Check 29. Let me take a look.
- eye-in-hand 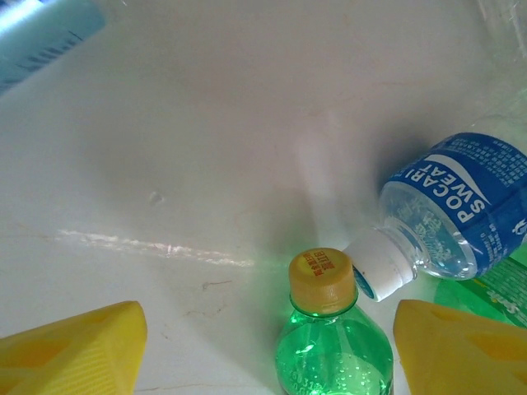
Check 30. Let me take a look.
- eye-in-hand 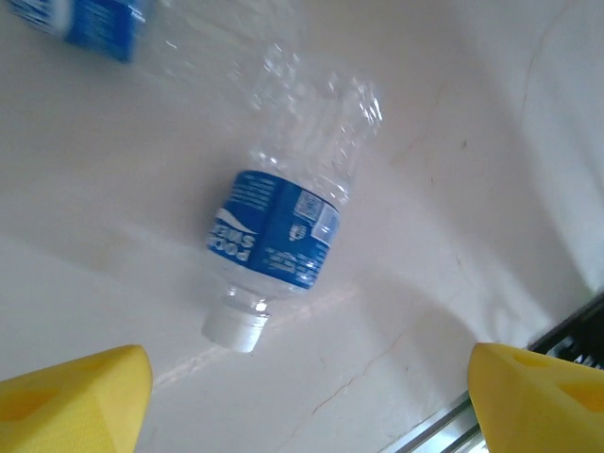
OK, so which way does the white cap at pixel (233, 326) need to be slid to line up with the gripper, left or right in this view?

right

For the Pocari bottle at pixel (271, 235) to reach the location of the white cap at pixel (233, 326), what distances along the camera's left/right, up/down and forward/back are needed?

20mm to the left, 45mm down and 12mm forward

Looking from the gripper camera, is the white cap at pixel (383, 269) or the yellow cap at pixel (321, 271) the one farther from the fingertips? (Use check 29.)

the white cap

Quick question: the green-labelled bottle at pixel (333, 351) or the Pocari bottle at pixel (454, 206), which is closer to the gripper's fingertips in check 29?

the green-labelled bottle

